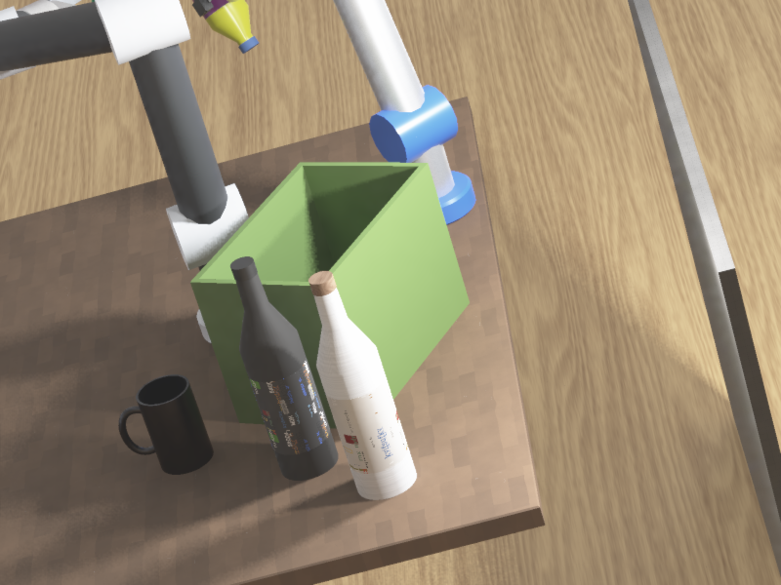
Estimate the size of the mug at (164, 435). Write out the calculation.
Physical size: about 12.3 cm
Edges: (146, 383), (178, 474)
Size in the image = sqrt((178 - 146)^2 + (474 - 383)^2) = 96 px
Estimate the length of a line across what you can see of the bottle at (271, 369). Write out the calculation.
Physical size: about 7.4 cm
Edges: (249, 377), (305, 358)
Size in the image = sqrt((305 - 249)^2 + (377 - 358)^2) = 59 px
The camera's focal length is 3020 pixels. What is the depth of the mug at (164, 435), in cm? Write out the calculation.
Depth = focal length * physical size / size in the image = 3020 * 12.3 / 96 = 386.9 cm
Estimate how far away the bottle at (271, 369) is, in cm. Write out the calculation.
Depth = focal length * physical size / size in the image = 3020 * 7.4 / 59 = 378.8 cm
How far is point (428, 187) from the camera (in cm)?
396.4
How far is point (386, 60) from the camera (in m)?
4.19
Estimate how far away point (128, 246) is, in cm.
448.7
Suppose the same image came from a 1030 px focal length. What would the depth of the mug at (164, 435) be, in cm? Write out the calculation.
Depth = focal length * physical size / size in the image = 1030 * 12.3 / 96 = 132.0 cm
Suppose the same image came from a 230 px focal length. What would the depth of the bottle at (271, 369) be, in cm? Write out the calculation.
Depth = focal length * physical size / size in the image = 230 * 7.4 / 59 = 28.8 cm
